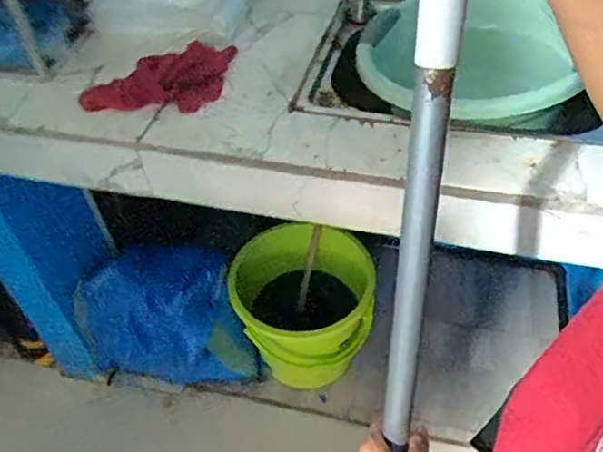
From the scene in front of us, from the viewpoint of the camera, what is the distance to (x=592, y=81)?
16.10 inches

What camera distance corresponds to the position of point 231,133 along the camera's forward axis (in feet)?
2.640

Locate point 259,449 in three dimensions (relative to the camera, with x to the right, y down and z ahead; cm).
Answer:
(-14.1, 74.6, 191.6)

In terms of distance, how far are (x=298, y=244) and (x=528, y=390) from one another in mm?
1118

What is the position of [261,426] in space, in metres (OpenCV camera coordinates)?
(-0.135, 0.667, 1.914)

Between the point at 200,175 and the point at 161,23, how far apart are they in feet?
1.167

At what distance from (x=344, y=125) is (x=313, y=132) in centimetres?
4.4

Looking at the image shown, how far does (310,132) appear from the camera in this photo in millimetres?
791

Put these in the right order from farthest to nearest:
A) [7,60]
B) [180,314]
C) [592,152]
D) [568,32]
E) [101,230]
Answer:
[180,314]
[101,230]
[7,60]
[592,152]
[568,32]

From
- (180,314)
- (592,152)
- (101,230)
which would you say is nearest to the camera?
(592,152)

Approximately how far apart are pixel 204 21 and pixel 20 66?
30.6cm

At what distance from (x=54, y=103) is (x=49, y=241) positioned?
420 millimetres

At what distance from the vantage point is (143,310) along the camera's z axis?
128.6 cm

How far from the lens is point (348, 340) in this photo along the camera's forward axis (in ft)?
4.246

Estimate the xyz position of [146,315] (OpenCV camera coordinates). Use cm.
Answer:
(-34.9, 20.1, 129.5)

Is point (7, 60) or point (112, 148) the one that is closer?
point (112, 148)

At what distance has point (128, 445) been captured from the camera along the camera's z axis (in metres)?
1.745

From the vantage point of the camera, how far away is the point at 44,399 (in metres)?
1.578

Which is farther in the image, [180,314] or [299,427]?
[299,427]

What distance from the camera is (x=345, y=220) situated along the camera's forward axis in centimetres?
80.1

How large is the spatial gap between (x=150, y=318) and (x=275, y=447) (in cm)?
86.2

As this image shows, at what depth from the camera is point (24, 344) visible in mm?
1453

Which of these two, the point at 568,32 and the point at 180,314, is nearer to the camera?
the point at 568,32
